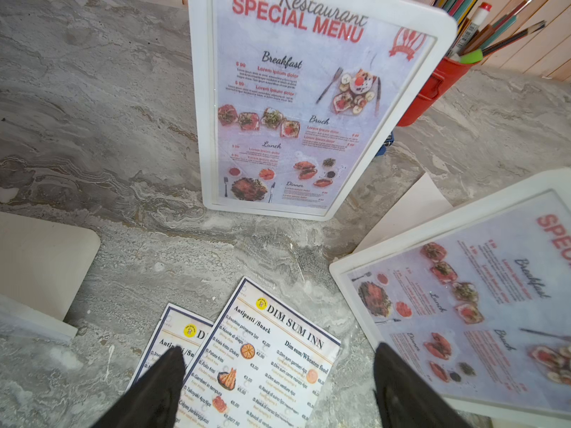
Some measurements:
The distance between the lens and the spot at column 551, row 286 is 0.151 m.
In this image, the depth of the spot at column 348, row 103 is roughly 0.190 m.
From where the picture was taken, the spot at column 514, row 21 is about 0.293 m away.
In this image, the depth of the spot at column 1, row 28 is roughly 0.299 m.
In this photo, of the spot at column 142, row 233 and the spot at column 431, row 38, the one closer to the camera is the spot at column 431, row 38.
